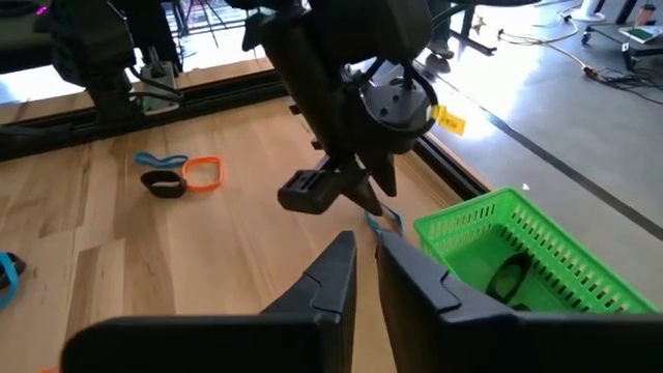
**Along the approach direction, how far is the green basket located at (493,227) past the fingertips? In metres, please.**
0.205 m

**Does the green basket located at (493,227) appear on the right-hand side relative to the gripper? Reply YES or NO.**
YES

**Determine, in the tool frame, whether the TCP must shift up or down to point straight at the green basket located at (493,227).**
down

